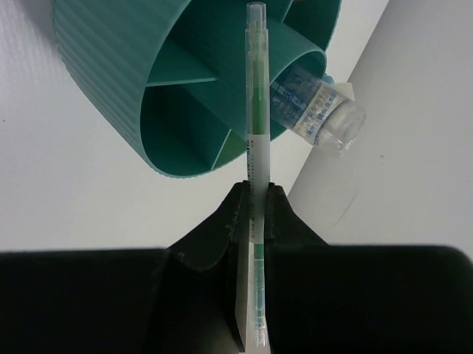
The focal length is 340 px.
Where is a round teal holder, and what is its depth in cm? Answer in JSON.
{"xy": [150, 16], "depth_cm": 11.9}
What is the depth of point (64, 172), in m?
0.252
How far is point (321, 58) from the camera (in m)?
0.177
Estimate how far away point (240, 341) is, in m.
0.090
